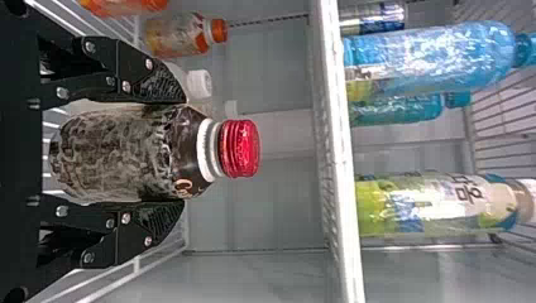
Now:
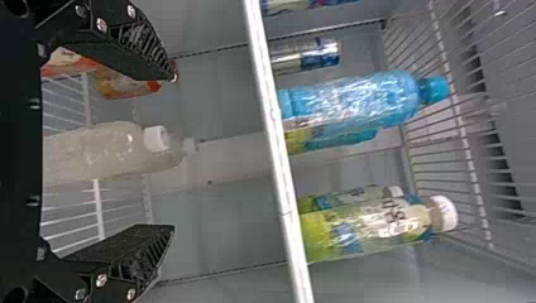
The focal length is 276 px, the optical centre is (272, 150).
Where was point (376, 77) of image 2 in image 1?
[459, 27]
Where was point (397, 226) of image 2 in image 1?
[472, 205]
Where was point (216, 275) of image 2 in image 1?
[244, 253]
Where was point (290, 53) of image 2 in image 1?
[349, 18]
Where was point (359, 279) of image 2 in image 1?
[406, 274]
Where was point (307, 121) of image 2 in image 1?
[370, 71]
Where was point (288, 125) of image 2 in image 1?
[348, 74]
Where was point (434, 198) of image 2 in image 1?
[522, 181]
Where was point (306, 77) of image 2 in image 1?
hidden
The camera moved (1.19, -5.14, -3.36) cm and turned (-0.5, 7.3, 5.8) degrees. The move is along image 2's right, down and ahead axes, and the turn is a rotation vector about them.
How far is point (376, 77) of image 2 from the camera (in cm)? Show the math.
Match in image 1: (459, 27)
Lens distortion: small
With the camera's turn undone = (459, 27) rotated by (0.5, -7.3, -5.8) degrees = (400, 17)
Disparity in y = 17 - 77 = -60 px
Pixels from centre = 17 - 150 = -133 px
Depth = (focal length * move down - pixels from centre * move ahead) / disparity = (276 * (-5.14) - (-133) * (-3.36)) / (-60) = (-1418.64 - 446.88) / (-60) = -1865.52 / (-60) = 31.1 cm
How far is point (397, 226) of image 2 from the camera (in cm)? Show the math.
Match in image 1: (472, 205)
Lens distortion: small
With the camera's turn undone = (472, 205) rotated by (0.5, -7.3, -5.8) degrees = (426, 181)
Disparity in y = 181 - 226 = -45 px
Pixels from centre = 181 - 150 = 31 px
Depth = (focal length * move down - pixels from centre * move ahead) / disparity = (276 * (-5.14) - 31 * (-3.36)) / (-45) = (-1418.64 - (-104.16)) / (-45) = -1314.48 / (-45) = 29.2 cm
